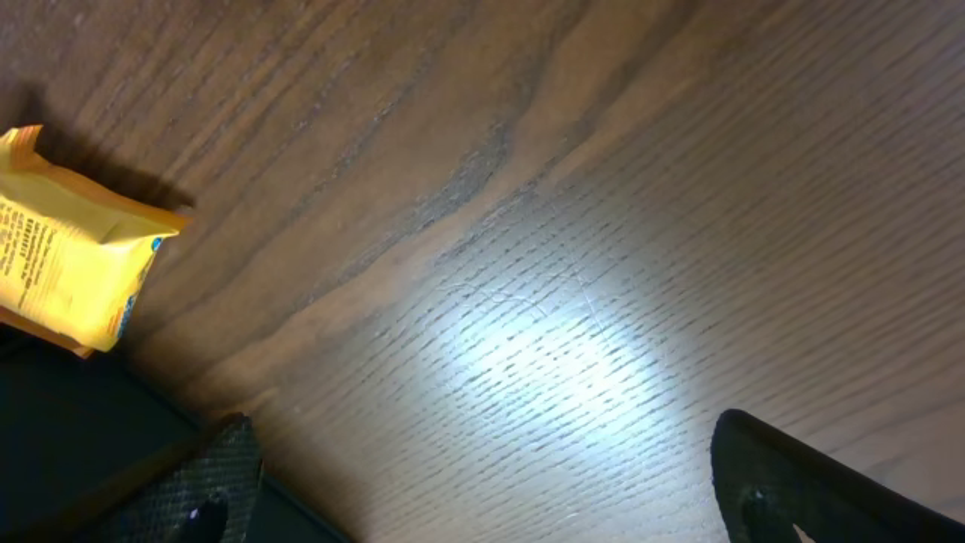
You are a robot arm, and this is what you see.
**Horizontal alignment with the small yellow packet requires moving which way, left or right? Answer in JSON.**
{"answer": "left"}

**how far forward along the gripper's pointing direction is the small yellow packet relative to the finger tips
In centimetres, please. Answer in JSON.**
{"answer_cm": 7.2}

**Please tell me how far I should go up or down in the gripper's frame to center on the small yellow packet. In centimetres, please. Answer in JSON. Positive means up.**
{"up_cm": 1.7}

